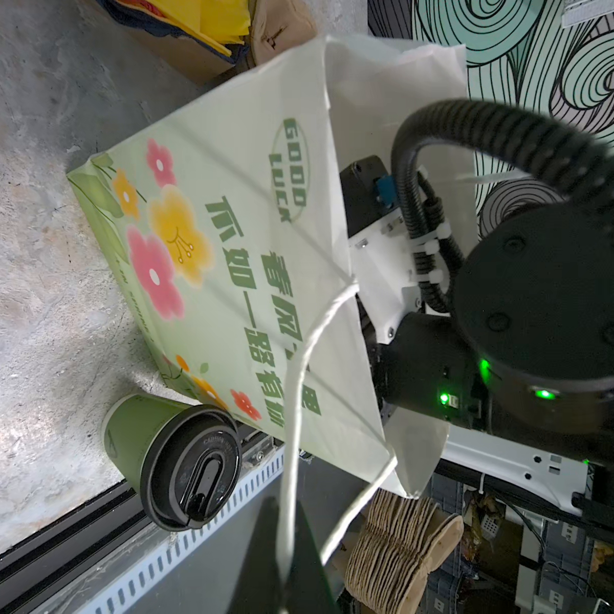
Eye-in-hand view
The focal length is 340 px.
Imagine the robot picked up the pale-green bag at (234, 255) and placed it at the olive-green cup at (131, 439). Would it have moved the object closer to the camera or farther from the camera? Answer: farther
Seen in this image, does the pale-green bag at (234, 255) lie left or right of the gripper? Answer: left
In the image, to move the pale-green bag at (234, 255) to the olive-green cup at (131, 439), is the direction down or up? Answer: down
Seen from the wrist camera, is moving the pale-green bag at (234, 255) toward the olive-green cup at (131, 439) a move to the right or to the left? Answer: left
